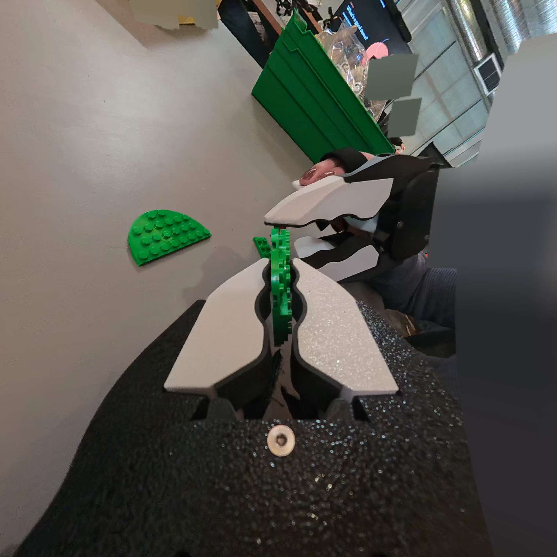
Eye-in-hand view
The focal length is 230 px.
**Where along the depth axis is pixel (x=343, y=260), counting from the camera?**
The camera is 18 centimetres from pixel (x=343, y=260).

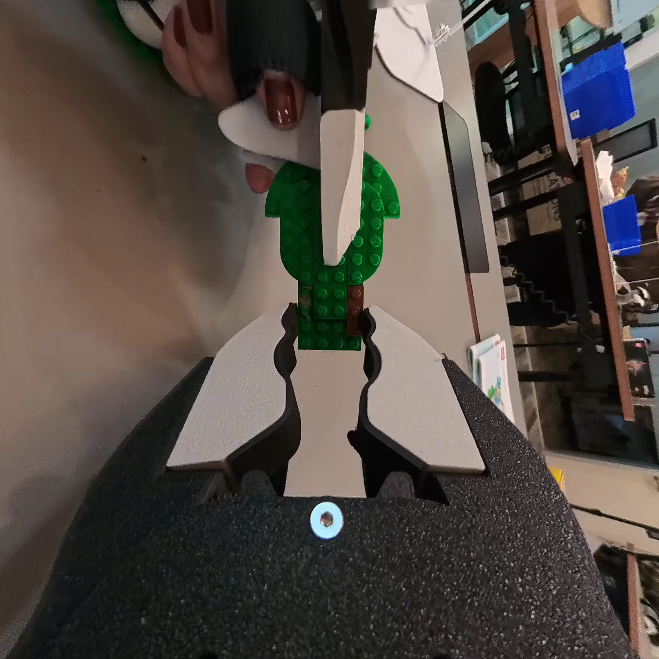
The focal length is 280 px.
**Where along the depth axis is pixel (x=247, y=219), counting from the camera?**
The camera is 17 centimetres from pixel (x=247, y=219).

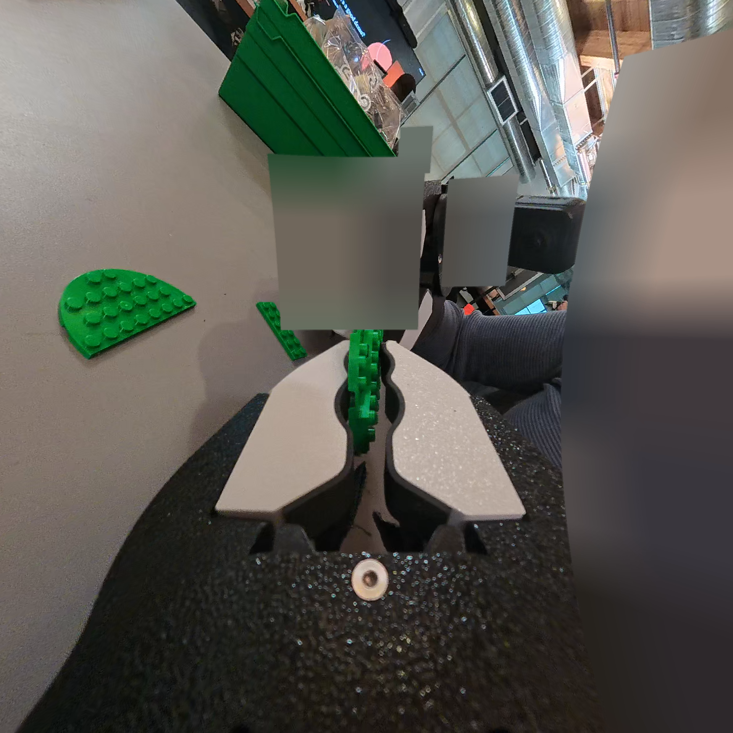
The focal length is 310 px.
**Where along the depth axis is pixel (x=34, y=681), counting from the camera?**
The camera is 7 centimetres from pixel (x=34, y=681).

